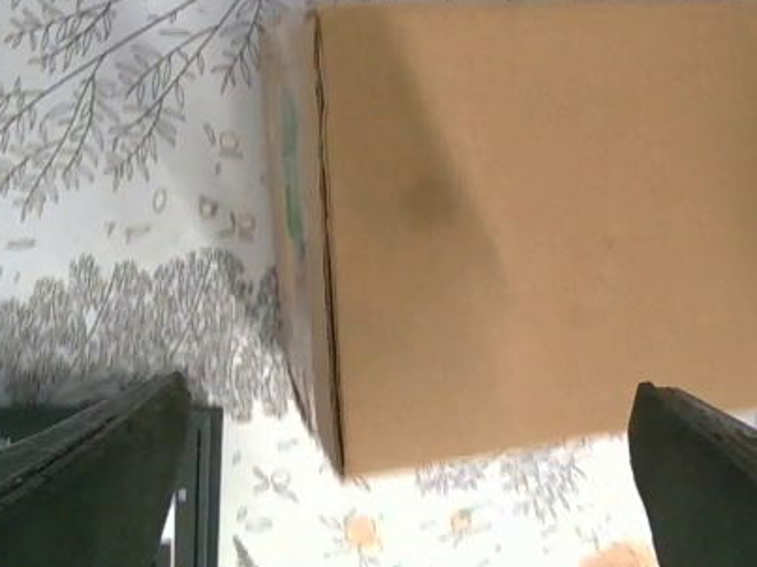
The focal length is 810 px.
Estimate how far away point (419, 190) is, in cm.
19.1
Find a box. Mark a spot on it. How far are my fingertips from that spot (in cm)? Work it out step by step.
Where the fingertips would meet: at (405, 405), depth ≈ 14.9 cm
Box: at (598, 183), depth ≈ 20.3 cm
Ahead = object depth - fingertip depth = 20.3 - 14.9 = 5.4 cm
Right of the fingertips ≈ 4.8 cm
Down from the fingertips ≈ -4.9 cm
Total distance = √(ahead² + right² + down²) = √(5.4² + 4.8² + (-4.9)²) = 8.7 cm
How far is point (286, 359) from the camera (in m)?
0.298
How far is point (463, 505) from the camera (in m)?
0.338
